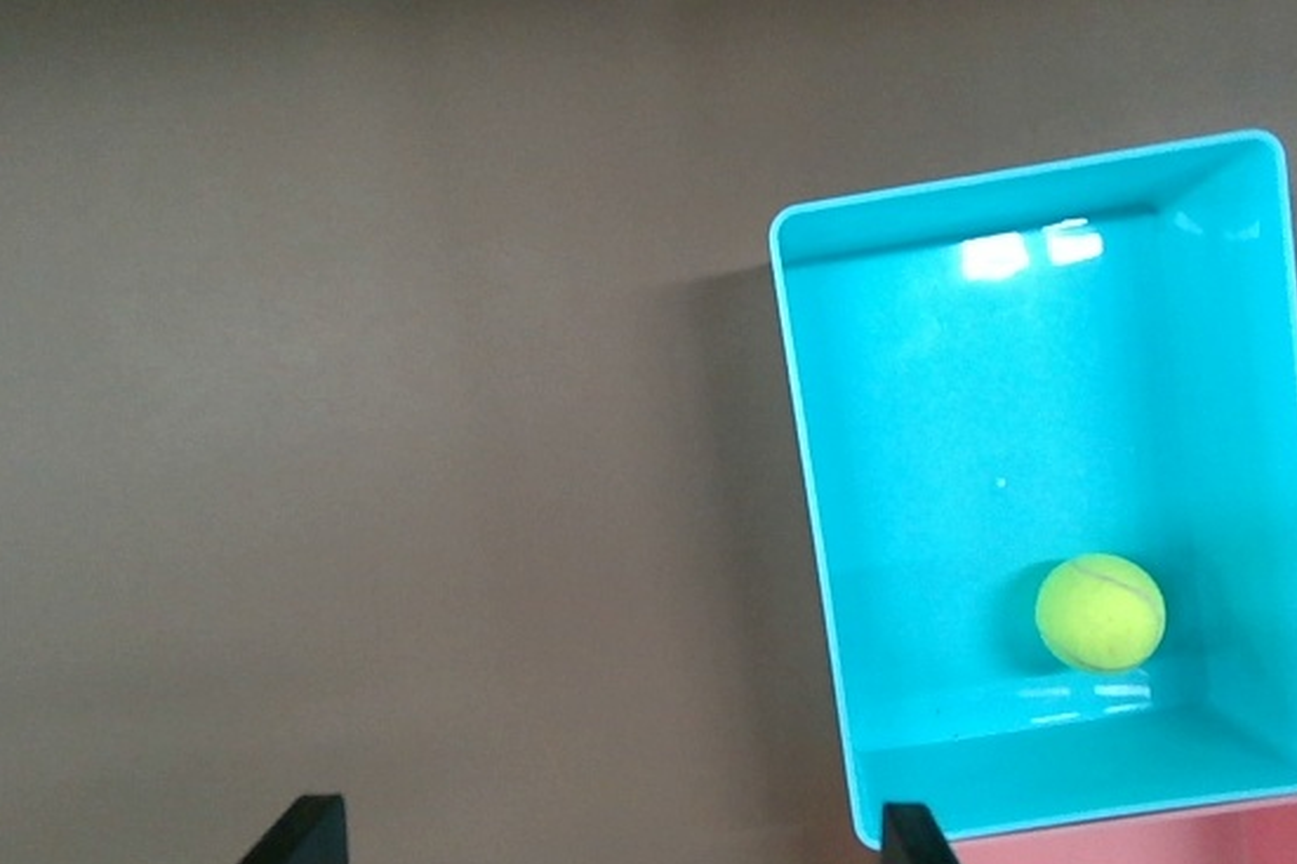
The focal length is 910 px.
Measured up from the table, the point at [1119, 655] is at 5.2 centimetres.
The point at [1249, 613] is 4.2 centimetres above the table.
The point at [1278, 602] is 6.7 centimetres above the table.
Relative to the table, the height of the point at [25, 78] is 0.0 centimetres.
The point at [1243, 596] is 3.9 centimetres above the table.
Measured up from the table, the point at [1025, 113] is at 0.0 centimetres.
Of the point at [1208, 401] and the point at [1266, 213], the point at [1208, 401] is lower.
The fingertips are 38.2 centimetres off the table.
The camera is 53.9 centimetres above the table.
